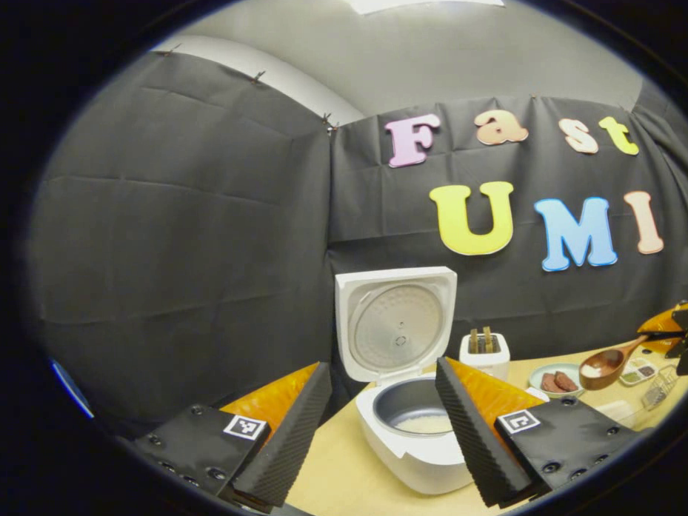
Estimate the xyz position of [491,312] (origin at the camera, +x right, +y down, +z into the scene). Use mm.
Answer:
(550, 238, 744)

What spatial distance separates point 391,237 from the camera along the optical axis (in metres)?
1.02

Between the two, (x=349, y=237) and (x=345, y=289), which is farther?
(x=349, y=237)

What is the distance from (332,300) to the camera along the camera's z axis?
1175mm

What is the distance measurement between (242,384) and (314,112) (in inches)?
64.24

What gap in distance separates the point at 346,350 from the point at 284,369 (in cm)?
60.3

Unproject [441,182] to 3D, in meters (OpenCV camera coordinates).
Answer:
(0.413, -0.375, 0.910)

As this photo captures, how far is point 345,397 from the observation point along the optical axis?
1106 millimetres

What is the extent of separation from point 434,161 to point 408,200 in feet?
0.81

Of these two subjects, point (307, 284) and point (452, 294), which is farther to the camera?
point (307, 284)

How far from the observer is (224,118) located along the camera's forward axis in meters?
0.70

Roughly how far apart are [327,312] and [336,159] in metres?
0.96

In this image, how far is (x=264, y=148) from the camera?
0.90m

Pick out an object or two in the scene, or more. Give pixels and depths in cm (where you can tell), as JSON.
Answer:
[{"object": "white rice cooker", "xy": [419, 454]}, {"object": "wooden spoon", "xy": [604, 365]}, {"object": "white chopstick holder", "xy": [483, 351], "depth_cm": 51.4}]

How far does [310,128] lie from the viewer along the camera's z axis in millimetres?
1169

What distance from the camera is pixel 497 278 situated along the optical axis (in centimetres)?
74.2

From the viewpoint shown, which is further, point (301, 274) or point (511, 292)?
point (301, 274)

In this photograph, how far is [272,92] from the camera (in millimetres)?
905
